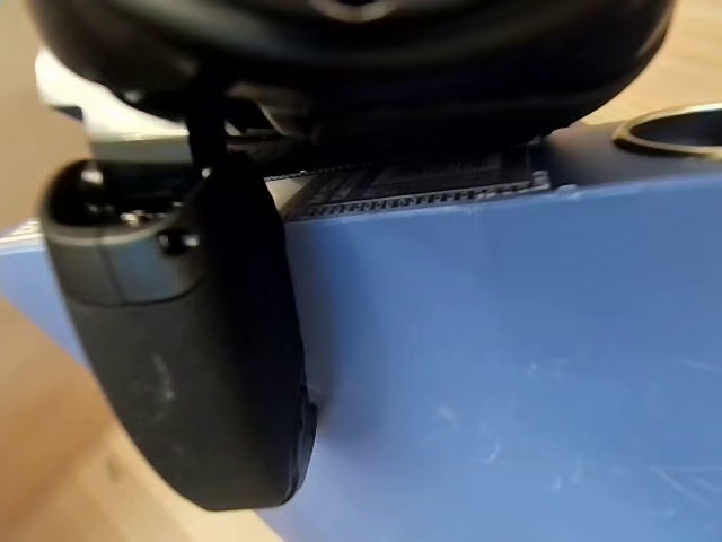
point x=348, y=202 camera depth - 0.071 m
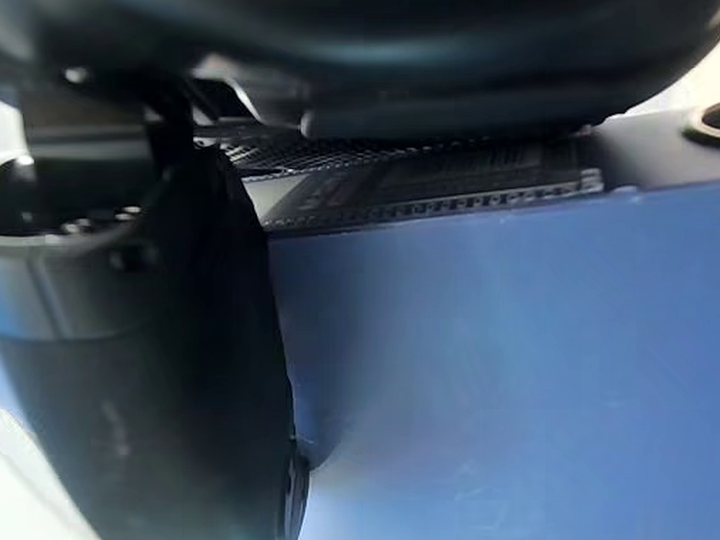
point x=696, y=438 camera depth - 0.080 m
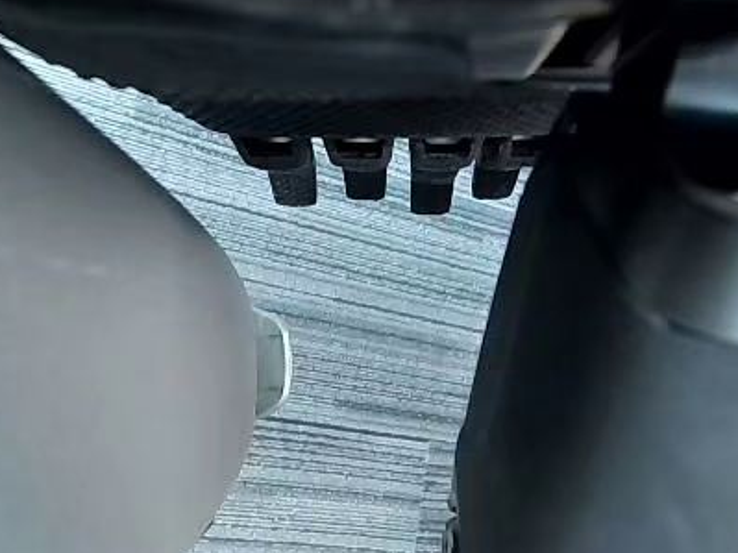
point x=418, y=250 camera depth - 0.572 m
